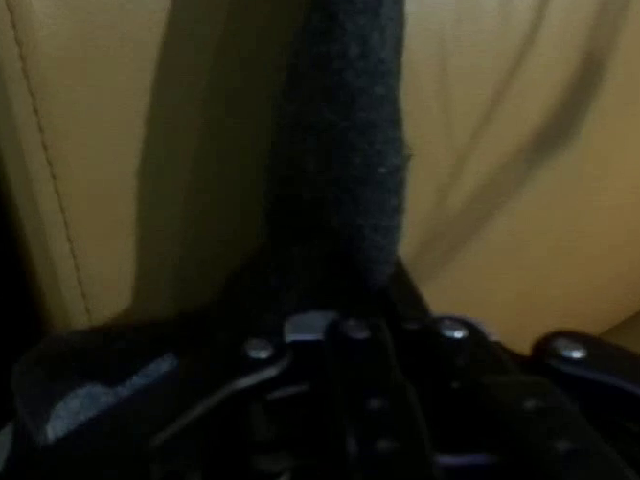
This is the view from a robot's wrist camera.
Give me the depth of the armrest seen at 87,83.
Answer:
Close to 17.4 centimetres.
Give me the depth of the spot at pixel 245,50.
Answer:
Close to 19.2 centimetres.
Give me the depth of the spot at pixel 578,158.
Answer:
Close to 61.6 centimetres.
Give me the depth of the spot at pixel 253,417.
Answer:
Close to 11.8 centimetres.
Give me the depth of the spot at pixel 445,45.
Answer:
Close to 50.0 centimetres.
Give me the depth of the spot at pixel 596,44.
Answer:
Close to 57.3 centimetres.
